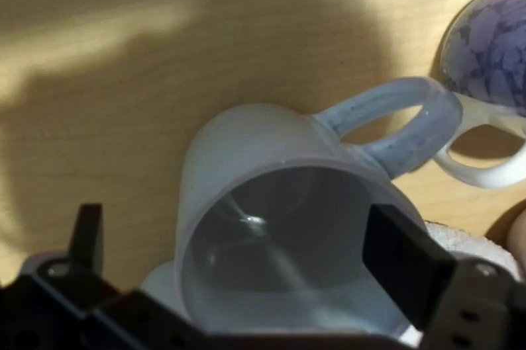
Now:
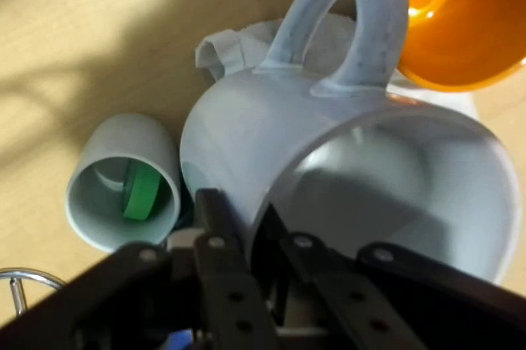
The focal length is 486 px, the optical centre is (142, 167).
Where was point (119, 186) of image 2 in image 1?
hidden
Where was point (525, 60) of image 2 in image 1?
out of view
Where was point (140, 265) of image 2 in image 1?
on the gripper
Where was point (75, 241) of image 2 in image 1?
out of view
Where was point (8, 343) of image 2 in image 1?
on the gripper
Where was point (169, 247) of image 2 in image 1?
on the gripper
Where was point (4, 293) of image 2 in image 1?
out of view
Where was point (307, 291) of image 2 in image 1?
on the gripper
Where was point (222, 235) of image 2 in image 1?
on the gripper
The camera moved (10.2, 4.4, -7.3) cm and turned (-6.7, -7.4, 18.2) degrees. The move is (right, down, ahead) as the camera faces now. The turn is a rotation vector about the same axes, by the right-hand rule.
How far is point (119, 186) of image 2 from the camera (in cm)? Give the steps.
Same point in image 1: hidden, so can't triangulate
Estimated depth ≈ 37.8 cm
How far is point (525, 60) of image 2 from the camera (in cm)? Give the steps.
Same point in image 1: out of view, so can't triangulate
Estimated depth ≈ 27.0 cm
